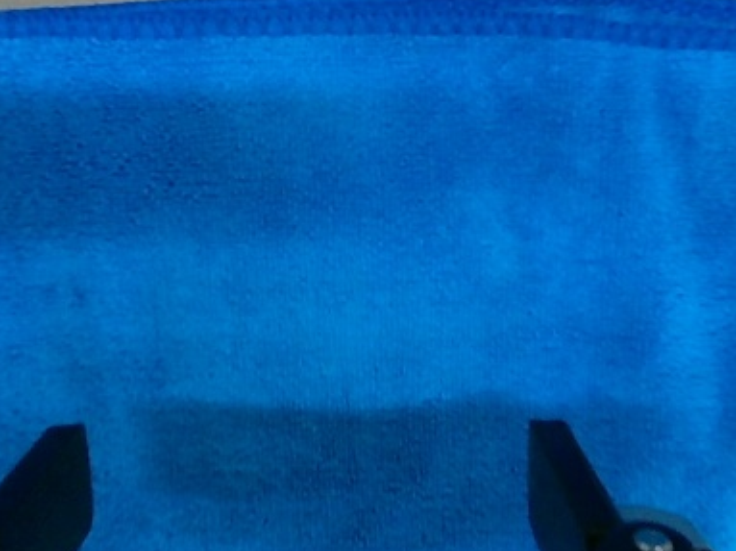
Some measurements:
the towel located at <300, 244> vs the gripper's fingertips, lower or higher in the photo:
higher
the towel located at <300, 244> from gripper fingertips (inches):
2
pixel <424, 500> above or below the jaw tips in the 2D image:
below
